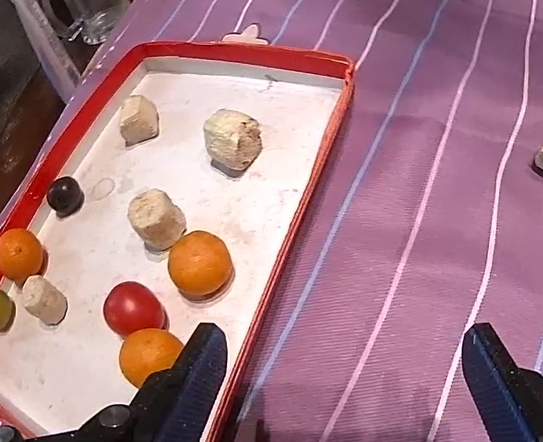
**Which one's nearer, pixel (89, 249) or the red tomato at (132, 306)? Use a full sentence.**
The nearer to the camera, of pixel (89, 249) and the red tomato at (132, 306), is the red tomato at (132, 306).

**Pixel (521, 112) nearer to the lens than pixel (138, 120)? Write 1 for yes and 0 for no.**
1

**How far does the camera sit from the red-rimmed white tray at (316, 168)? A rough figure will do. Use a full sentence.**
From where the picture was taken, the red-rimmed white tray at (316, 168) is about 228 millimeters away.

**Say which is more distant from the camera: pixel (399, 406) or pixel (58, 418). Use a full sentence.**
From the camera's viewpoint, the farther of pixel (399, 406) and pixel (58, 418) is pixel (58, 418).

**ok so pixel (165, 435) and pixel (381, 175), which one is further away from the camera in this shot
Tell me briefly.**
For pixel (165, 435) versus pixel (381, 175), the deeper object is pixel (381, 175).

